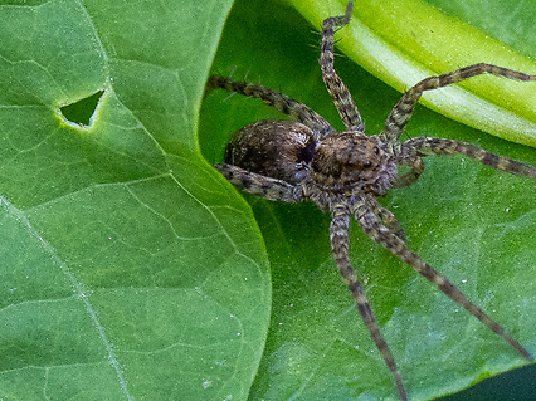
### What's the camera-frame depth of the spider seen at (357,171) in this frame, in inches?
roughly 2.4 in

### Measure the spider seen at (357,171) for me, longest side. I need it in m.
roughly 0.022 m

